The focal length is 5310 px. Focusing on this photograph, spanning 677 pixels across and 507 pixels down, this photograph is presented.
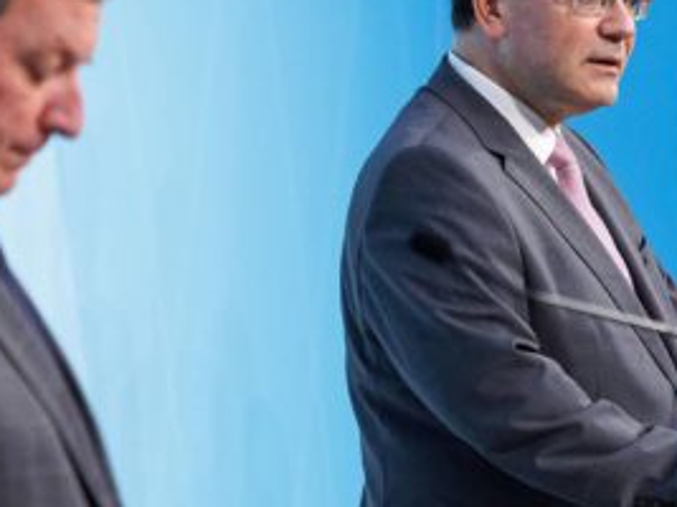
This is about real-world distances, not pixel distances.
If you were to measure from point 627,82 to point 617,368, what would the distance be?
5132 millimetres

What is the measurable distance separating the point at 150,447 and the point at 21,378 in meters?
4.80

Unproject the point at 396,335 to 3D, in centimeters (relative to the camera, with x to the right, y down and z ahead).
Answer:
(8, 11, 701)

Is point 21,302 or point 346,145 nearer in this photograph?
point 21,302

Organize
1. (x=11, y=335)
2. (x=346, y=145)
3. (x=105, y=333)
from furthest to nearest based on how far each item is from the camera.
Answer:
(x=346, y=145) → (x=105, y=333) → (x=11, y=335)

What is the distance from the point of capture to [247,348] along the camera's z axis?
10.1m

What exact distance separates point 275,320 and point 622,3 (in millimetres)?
2782

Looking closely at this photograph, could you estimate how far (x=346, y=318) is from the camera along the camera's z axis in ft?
24.1

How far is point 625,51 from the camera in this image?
764 cm

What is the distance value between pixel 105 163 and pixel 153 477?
2.14 ft

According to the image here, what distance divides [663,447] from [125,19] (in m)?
2.66

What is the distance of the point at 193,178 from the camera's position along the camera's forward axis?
32.0 ft

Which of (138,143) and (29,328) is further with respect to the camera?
(138,143)

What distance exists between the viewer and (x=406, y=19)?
11506mm

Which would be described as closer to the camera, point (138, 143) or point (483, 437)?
point (483, 437)

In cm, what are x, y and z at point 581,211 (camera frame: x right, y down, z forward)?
(35, -6, 756)

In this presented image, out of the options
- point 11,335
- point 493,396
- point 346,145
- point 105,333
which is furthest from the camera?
point 346,145

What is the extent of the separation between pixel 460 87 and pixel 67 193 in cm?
150

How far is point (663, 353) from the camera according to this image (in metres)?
7.47

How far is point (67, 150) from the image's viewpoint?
29.3 ft

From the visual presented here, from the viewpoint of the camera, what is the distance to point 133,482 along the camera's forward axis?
30.6 ft

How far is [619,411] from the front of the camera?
6.98 m

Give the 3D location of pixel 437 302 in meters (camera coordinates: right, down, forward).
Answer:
(0.13, 0.06, 6.94)
